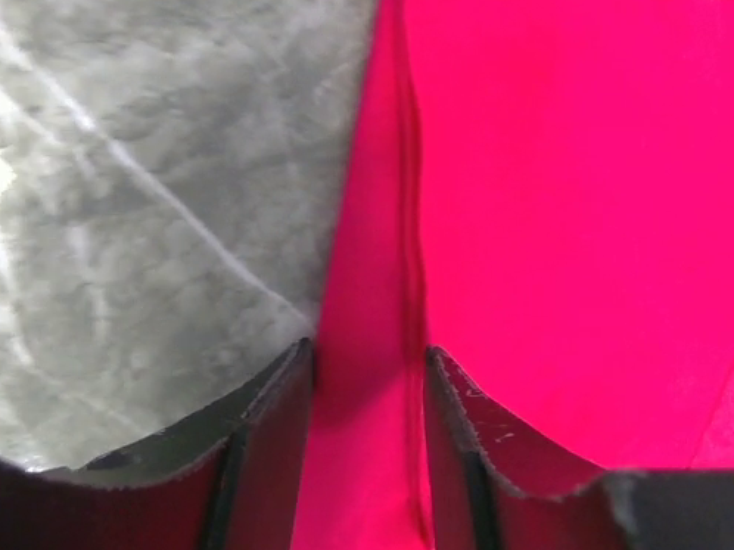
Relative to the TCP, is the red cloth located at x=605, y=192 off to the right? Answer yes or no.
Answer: yes
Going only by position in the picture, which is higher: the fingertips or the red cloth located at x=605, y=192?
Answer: the red cloth located at x=605, y=192
